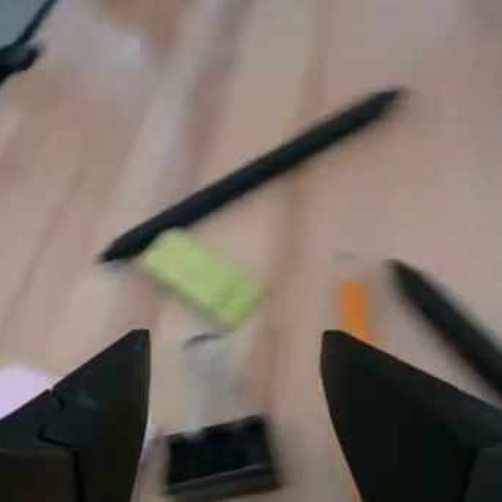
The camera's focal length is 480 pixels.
Input: Does the green eraser seen at (199, 277) fit in 4cm of space side to side?
a: Yes
b: No
Output: a
Input: Is the binder clip seen at (214, 452) nearer the camera than the green eraser seen at (199, 277), or is it the reverse?
a: the green eraser
b: the binder clip
Output: b
